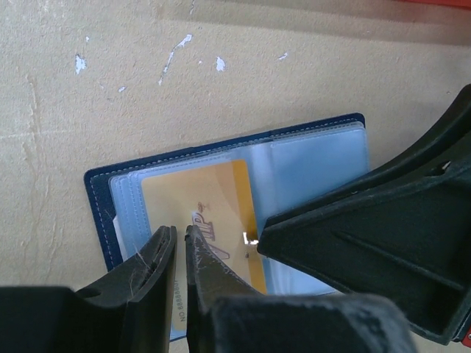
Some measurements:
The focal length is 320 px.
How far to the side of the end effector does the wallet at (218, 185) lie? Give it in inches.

right 0.8 in

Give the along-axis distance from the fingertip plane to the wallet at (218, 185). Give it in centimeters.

2.8 cm

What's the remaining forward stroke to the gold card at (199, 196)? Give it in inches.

0.9 in

